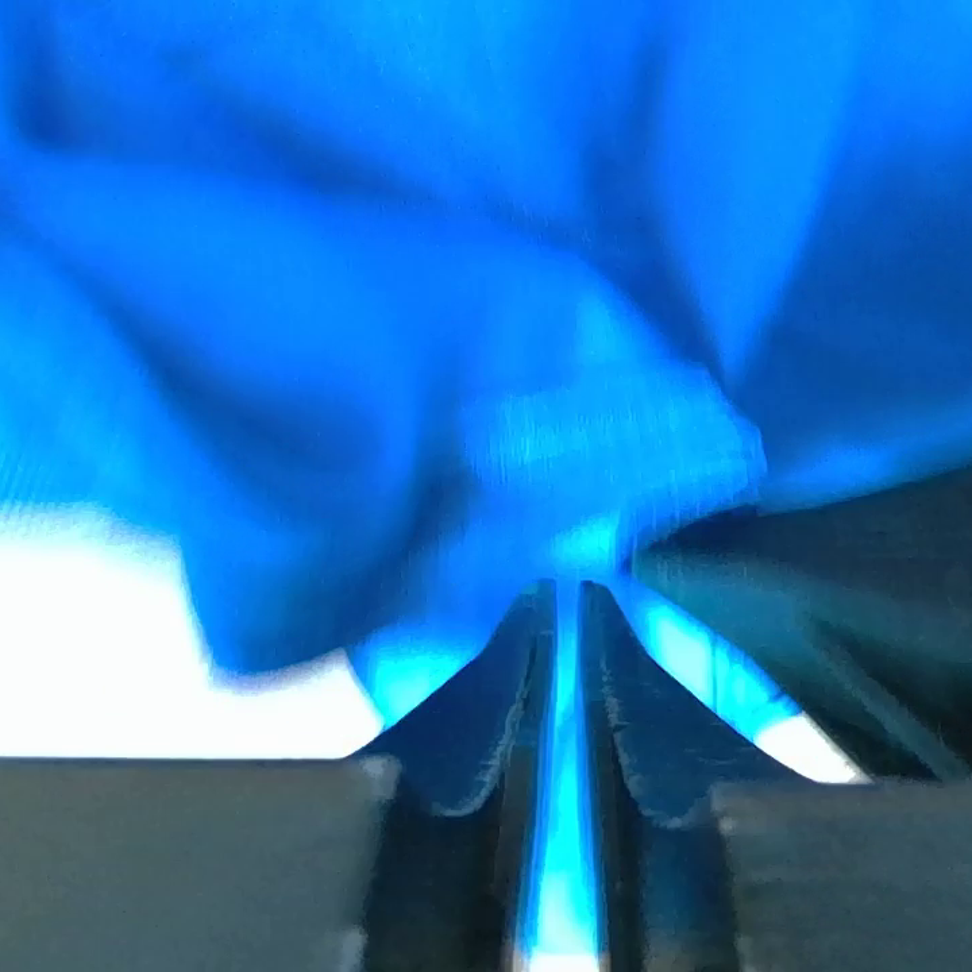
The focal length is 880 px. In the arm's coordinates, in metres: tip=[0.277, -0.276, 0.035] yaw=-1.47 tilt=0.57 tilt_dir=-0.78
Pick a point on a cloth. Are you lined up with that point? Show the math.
Cloth: at (412, 292)
Spot straight below the gripper: (541, 573)
Error right in the picture ~ -0.018 m
Error up in the picture ~ 0.051 m
Picture right, in the arm's axes = (cos(yaw), sin(yaw)) = (cos(-1.47), sin(-1.47)) = (0.101, -0.995)
Picture up, in the arm's axes = (-sin(yaw), cos(yaw)) = (0.995, 0.101)
Move = error right * picture right + error up * picture up = -0.018 * (0.101, -0.995) + 0.051 * (0.995, 0.101) = (0.049, 0.023) m
Goal = tip + move = (0.277, -0.276) + (0.049, 0.023) = (0.326, -0.253) m
Length of the move = sqrt(0.049**2 + 0.023**2) = 0.054 m
Lined up (within 0.02 m)? 0.054 >= 0.02, so no
